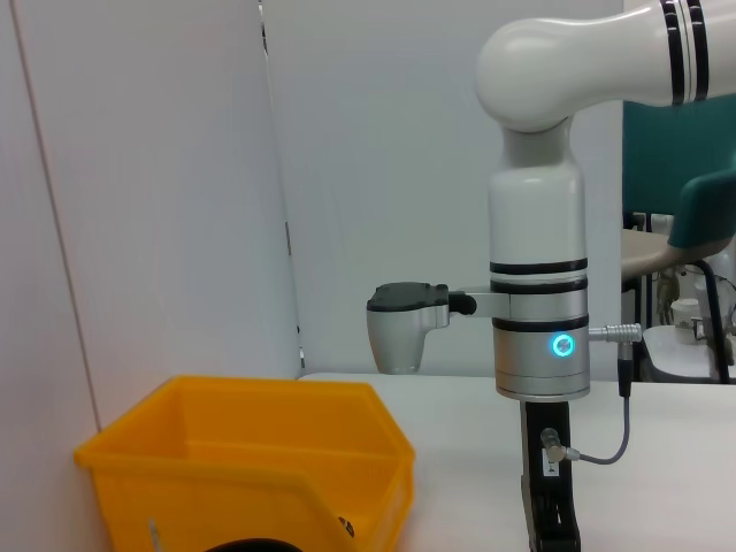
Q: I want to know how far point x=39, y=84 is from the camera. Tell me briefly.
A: 47.2 cm.
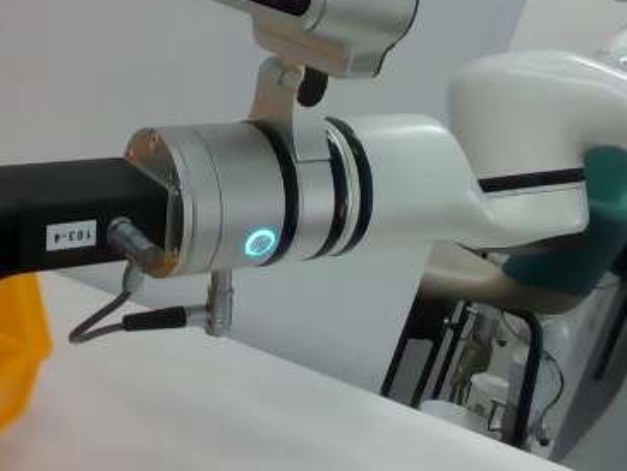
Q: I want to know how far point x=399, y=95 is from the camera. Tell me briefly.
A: 80.1 cm.
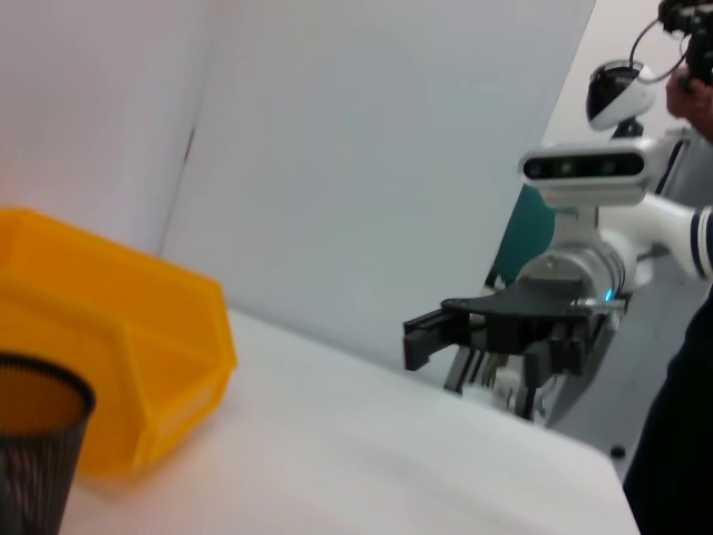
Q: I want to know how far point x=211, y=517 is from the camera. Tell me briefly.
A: 44.7 cm.
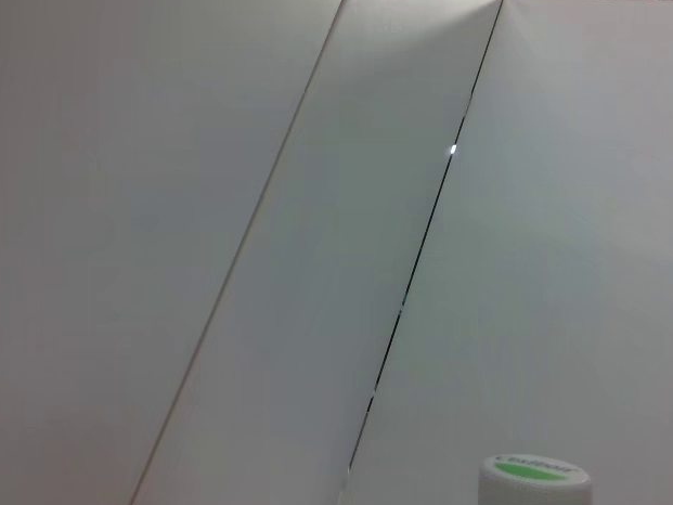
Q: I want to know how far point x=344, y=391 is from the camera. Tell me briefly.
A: 79.2 cm.
